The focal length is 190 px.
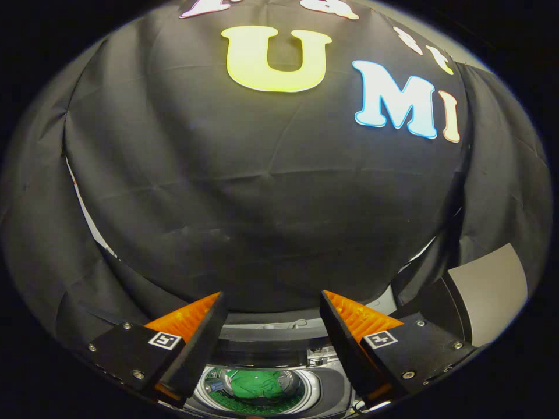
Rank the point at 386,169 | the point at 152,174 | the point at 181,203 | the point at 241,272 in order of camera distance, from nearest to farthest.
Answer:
the point at 152,174 → the point at 181,203 → the point at 386,169 → the point at 241,272

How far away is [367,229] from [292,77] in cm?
66.8

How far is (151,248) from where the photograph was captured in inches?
19.84

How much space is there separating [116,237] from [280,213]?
55.3cm

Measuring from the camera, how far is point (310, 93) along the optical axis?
0.442 m

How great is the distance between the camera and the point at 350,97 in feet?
1.506

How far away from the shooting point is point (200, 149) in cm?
44.8

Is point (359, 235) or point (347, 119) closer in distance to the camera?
point (347, 119)

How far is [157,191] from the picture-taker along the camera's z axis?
17.74 inches

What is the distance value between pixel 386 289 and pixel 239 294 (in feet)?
3.140

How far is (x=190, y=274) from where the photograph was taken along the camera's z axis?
0.605 metres

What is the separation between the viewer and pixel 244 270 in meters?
0.660

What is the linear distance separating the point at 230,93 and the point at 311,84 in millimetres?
228

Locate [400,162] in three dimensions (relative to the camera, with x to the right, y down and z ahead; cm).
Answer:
(44.5, -20.5, 57.8)

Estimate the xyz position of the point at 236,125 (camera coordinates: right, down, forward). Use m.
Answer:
(-0.112, -0.252, 0.447)

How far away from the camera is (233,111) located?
424 mm

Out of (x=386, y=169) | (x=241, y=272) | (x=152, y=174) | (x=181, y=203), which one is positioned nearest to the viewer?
(x=152, y=174)

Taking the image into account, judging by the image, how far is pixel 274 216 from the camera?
1.956 ft

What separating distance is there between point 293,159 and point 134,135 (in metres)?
0.456

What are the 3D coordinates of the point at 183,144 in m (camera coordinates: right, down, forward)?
(-0.248, -0.197, 0.426)

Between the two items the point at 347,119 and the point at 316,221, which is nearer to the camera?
the point at 347,119

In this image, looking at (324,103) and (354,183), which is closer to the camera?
(324,103)

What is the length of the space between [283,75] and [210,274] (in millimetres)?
781
